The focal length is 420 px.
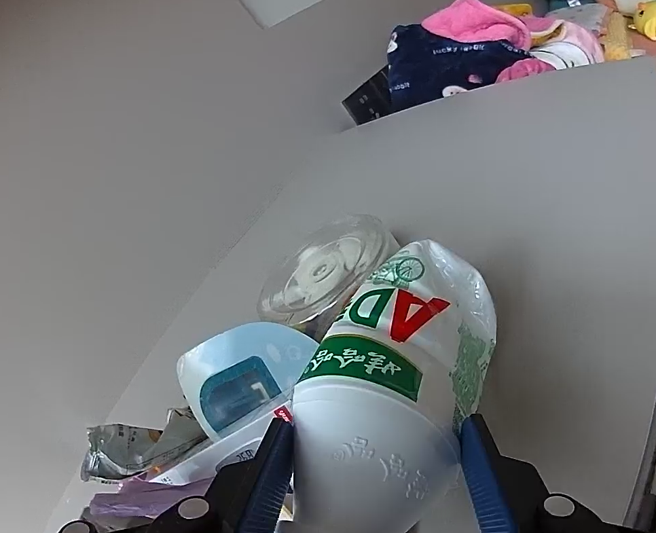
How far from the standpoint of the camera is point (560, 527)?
0.058 meters

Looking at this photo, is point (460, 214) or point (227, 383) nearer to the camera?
point (227, 383)

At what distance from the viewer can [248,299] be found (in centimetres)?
40.3

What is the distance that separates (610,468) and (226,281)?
428mm

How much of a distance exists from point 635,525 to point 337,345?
0.128 metres

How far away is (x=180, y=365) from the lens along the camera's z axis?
0.221 metres

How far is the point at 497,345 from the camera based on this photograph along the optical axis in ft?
0.614

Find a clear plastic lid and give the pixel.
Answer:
(330,275)

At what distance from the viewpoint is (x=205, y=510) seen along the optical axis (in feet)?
0.234

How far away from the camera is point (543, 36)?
0.710m

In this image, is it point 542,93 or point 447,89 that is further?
point 447,89

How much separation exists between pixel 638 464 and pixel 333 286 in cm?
22.0

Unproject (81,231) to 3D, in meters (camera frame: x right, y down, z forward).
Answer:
(-0.292, -0.050, 0.430)

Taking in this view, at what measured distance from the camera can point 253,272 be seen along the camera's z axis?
1.451 feet

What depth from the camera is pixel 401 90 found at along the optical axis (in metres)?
0.675

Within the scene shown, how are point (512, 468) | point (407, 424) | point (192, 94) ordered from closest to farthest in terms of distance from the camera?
point (512, 468) < point (407, 424) < point (192, 94)

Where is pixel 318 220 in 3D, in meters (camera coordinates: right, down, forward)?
(-0.011, -0.048, 0.437)

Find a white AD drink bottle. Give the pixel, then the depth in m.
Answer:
[391,411], 0.105 m

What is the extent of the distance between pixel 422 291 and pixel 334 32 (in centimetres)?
69.4
